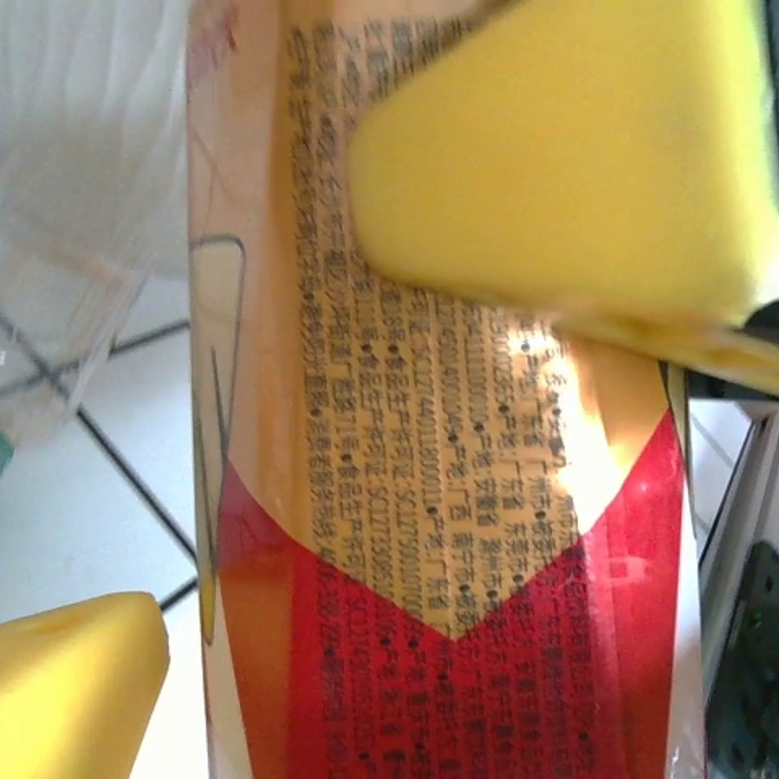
finger alignment to the red-and-gold label located at (x=443, y=489) (inches) = left: 0.2, up: 1.3
